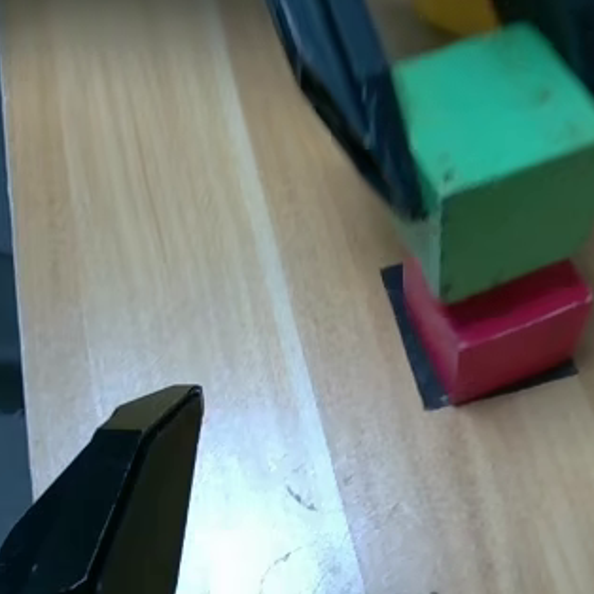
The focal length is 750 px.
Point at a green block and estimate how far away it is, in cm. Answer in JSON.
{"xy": [509, 137], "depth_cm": 15.9}
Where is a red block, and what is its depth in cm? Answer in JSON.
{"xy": [489, 341], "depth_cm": 19.9}
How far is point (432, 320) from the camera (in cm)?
21.5
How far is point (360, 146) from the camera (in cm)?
16.2
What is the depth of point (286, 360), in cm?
24.1
